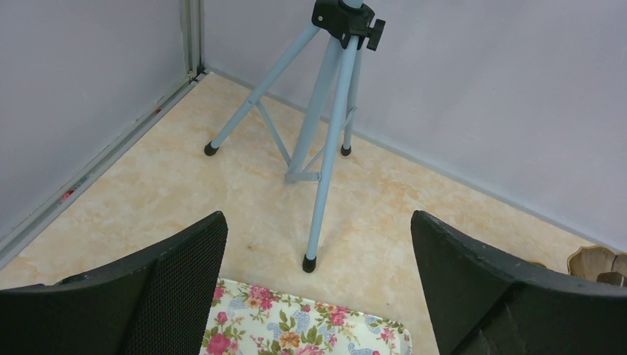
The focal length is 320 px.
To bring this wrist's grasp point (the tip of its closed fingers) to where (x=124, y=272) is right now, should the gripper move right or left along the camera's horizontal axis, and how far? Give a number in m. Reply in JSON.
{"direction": "left", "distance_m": 0.048}

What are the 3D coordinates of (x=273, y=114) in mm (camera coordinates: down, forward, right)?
(-126, 632, -89)

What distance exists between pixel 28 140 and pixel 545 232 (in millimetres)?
869

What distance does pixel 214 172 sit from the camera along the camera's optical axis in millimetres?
513

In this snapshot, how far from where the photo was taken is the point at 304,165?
1.875 feet

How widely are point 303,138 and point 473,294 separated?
0.369 m

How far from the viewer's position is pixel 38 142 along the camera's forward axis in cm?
41.2

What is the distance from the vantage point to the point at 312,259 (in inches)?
17.41

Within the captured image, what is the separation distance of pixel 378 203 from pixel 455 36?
0.297 meters

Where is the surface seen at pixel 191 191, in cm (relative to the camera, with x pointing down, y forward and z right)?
(2.0, 48.3, -19.2)

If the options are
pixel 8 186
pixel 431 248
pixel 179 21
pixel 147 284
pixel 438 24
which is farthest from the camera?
pixel 179 21

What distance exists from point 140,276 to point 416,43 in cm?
55.3

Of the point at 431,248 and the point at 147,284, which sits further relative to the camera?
the point at 431,248

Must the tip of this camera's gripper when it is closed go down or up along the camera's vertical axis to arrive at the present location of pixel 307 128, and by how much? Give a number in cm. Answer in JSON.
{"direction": "up", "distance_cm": 8.5}

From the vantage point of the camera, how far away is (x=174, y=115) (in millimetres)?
560

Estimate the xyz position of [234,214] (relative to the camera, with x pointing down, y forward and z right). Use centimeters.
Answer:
(5.5, 47.9, -12.6)

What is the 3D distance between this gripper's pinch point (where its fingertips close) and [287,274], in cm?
32.2

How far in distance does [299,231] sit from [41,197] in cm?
37.2

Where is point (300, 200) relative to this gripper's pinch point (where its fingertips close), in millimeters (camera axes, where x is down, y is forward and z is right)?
(18, 377, -30)

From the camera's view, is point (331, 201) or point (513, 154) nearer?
point (331, 201)

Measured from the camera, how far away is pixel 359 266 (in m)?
0.484

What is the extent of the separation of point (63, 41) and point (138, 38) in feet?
0.432

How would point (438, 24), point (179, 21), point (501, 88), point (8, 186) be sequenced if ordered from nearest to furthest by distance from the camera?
1. point (8, 186)
2. point (438, 24)
3. point (501, 88)
4. point (179, 21)

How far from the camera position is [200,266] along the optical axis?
11.5cm

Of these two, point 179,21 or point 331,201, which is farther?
point 179,21

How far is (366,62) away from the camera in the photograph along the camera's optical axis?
576 millimetres

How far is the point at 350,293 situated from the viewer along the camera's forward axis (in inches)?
17.90
